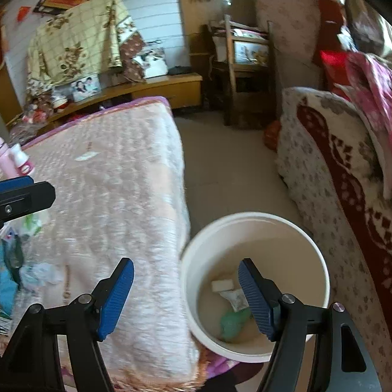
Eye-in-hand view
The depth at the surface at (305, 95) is 20.7 inches.
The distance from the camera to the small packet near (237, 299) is 16.3 inches.
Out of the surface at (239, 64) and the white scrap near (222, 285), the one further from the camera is the surface at (239, 64).
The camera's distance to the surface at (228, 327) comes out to 14.6 inches.
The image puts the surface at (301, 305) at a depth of 2.5 inches.
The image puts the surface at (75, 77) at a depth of 44.3 inches.
